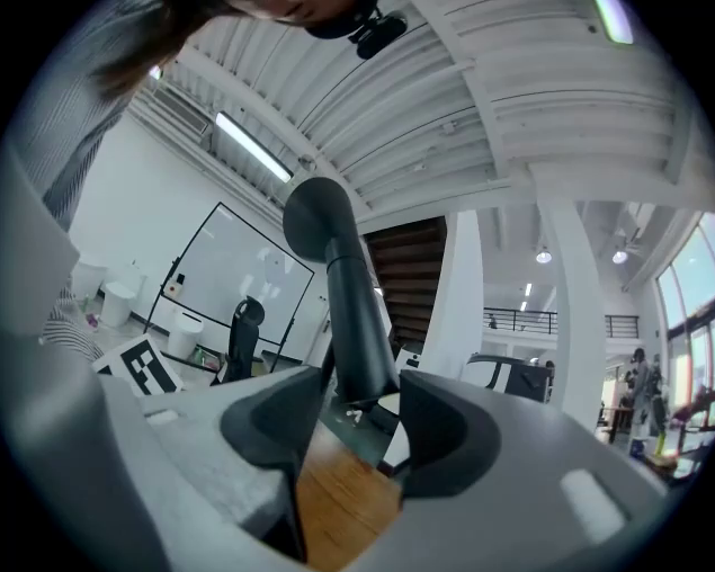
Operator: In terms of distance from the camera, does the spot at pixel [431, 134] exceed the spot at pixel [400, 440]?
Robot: Yes
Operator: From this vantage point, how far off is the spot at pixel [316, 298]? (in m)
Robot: 3.74 meters
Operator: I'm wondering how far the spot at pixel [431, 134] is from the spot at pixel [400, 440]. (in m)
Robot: 2.46 meters
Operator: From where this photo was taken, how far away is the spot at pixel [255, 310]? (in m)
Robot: 1.08 meters
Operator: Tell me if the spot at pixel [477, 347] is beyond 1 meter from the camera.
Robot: Yes
